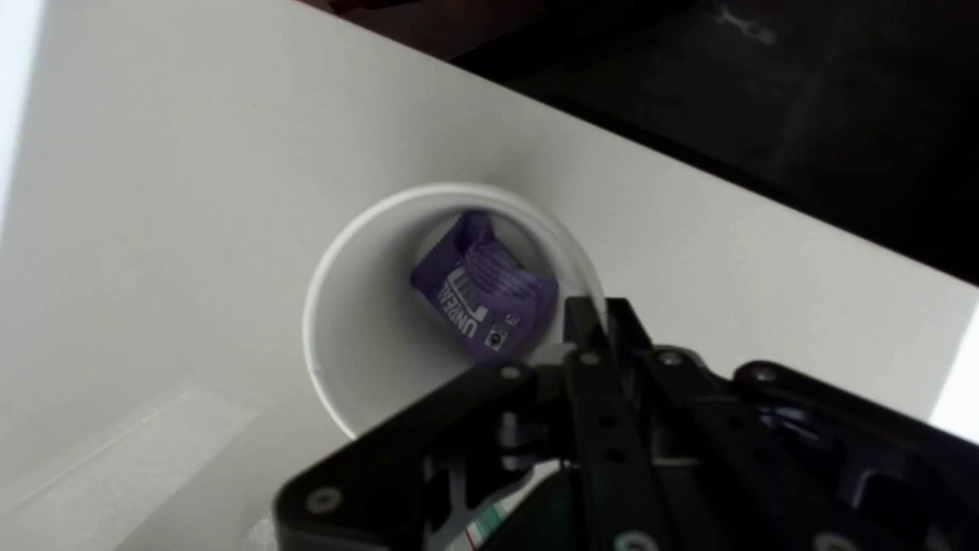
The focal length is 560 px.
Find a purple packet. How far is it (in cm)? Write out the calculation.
Position in the image: (490, 290)
Opposite edges: (451, 328), (517, 259)
Apparent size = √((517 − 451)² + (328 − 259)²) = 95 px
Real size ≈ 4.0 cm
Distance from the camera = focal length × real size / apparent size = 560 × 4.0 / 95 = 23.6 cm
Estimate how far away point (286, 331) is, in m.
0.292
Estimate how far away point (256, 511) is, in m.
0.306
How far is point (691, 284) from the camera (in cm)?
28.6
